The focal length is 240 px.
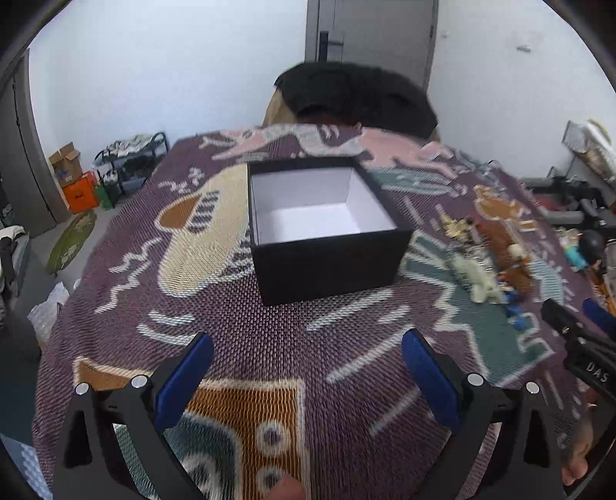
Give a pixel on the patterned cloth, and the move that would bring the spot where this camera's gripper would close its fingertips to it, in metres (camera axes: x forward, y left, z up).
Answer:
(270, 327), offset (0.028, 0.026, -0.010)

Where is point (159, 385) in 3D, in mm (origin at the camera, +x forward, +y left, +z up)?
(65, 53, -44)

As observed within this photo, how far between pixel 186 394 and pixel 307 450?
3.08 inches

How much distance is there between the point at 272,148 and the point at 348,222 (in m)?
0.220

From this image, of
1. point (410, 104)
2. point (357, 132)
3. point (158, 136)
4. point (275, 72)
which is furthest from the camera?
point (158, 136)

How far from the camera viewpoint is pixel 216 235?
0.217 meters

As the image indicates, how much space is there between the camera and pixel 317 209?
0.809ft

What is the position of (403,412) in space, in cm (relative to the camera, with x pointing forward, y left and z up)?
(11.9, -6.1, -9.4)

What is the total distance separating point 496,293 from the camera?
6.52 inches

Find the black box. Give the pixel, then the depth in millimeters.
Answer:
[327,262], 149 millimeters

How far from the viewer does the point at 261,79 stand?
3.874ft

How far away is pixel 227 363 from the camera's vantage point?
0.139 meters

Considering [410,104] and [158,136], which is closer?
[410,104]

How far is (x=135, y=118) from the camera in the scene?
1.160 meters

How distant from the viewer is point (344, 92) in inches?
19.50

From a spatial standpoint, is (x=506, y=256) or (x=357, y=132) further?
(x=357, y=132)

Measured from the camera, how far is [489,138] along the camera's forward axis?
0.807 meters

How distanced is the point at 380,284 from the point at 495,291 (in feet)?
0.377

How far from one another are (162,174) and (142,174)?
154.3cm
